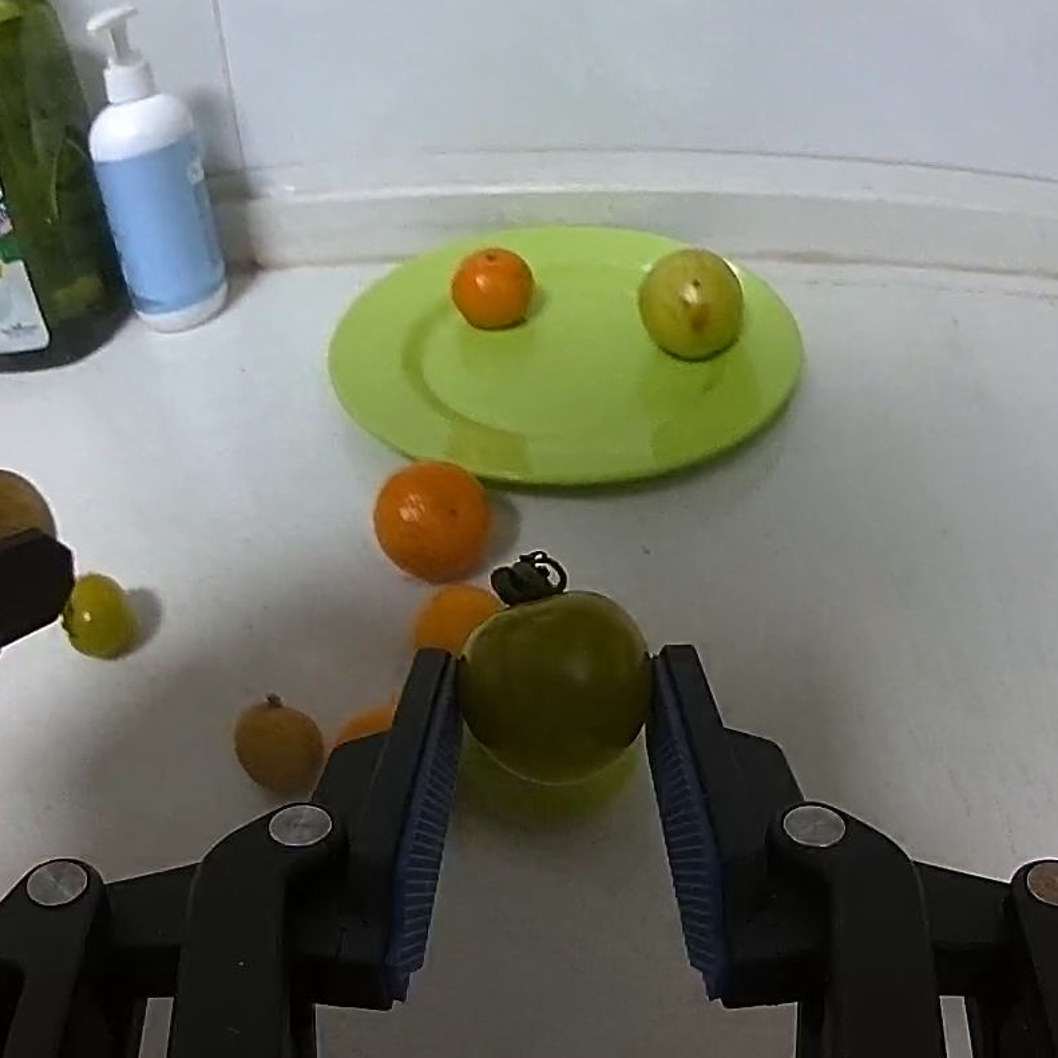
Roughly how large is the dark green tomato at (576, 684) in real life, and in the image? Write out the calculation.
Actual size ≈ 2.7 cm
Edge pixels: (460, 691), (650, 680)
Size in pixels = √((650 − 460)² + (691 − 680)²) = 190 px
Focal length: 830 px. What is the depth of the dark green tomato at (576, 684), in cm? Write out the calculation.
Depth = focal length × actual size ÷ size in pixels = 830 × 2.7 ÷ 190 = 11.8 cm
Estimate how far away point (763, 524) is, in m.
0.31
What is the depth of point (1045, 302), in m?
0.44
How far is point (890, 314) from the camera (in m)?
0.43
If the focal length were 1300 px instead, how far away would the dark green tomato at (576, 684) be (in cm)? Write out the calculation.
Depth = focal length × actual size ÷ size in pixels = 1300 × 2.7 ÷ 190 = 18.5 cm
